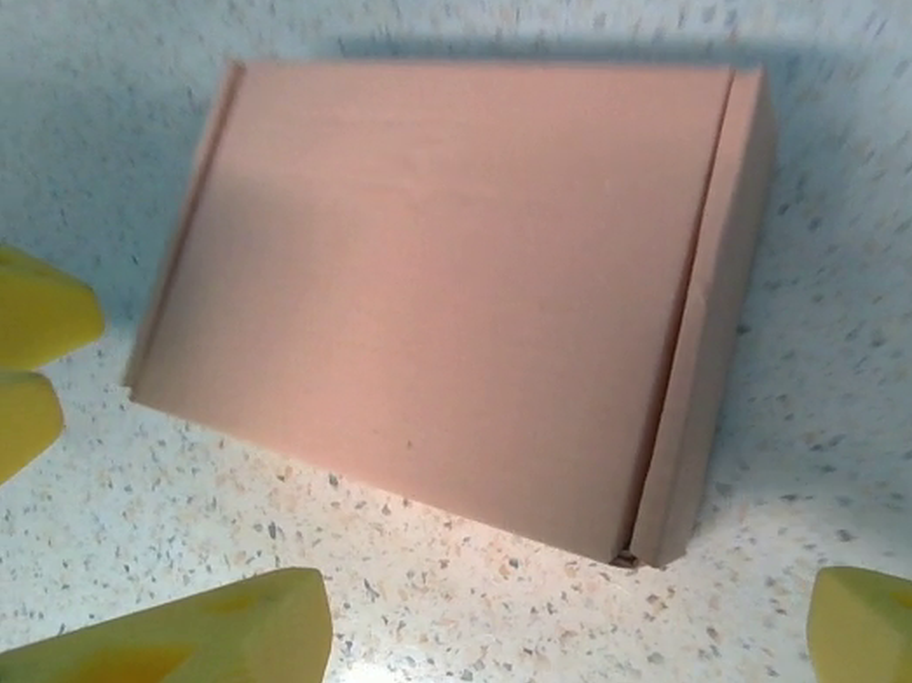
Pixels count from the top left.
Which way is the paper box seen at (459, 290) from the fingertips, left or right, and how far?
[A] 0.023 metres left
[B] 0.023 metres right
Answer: [A] 0.023 metres left
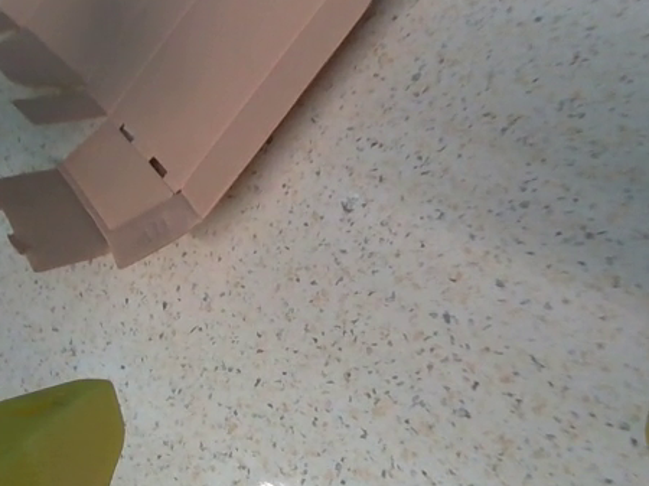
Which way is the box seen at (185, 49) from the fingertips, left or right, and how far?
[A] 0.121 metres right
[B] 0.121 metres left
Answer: [B] 0.121 metres left
